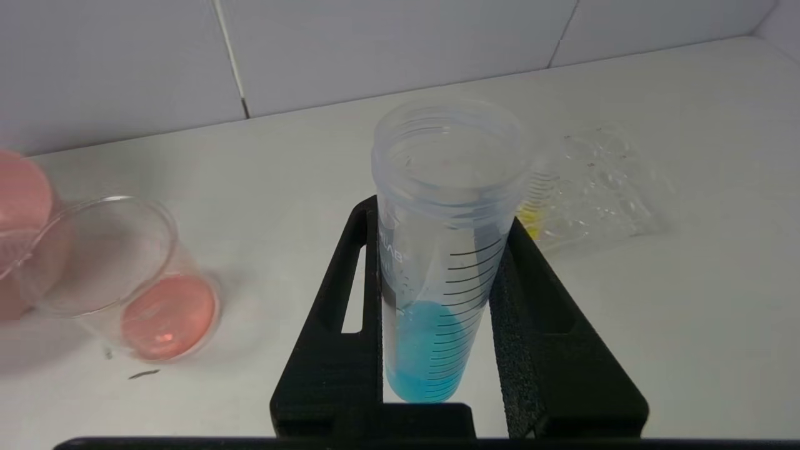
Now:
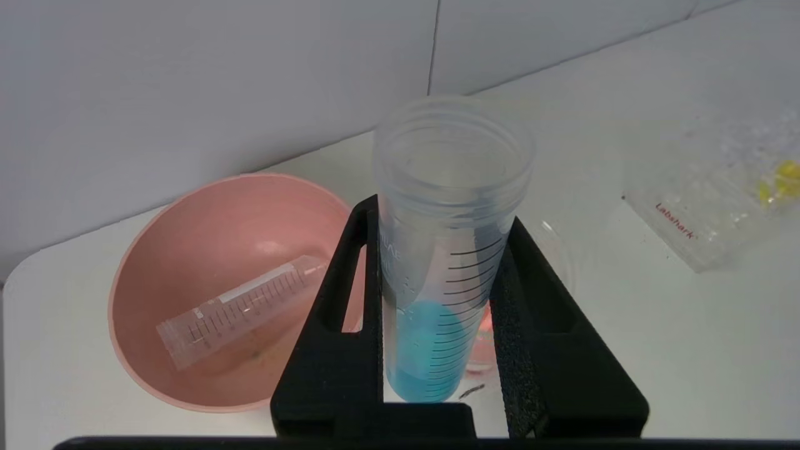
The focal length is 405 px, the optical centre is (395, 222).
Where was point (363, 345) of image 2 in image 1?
on the gripper
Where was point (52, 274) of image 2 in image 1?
out of view
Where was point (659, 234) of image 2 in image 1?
hidden
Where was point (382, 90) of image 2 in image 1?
[180, 95]
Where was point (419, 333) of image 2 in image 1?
moved
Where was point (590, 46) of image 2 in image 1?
[431, 81]
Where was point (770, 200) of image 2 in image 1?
hidden
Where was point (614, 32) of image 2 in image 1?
[456, 71]
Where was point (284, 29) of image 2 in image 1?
[29, 23]
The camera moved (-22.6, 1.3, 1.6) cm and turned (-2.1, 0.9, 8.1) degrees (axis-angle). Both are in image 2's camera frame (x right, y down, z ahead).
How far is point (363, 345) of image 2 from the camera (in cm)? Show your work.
Same point in image 1: it moves with the camera, so can't triangulate
Estimated depth ~ 7.5 cm
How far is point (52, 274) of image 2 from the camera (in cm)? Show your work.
Same point in image 1: out of view, so can't triangulate
Estimated depth ~ 31.9 cm
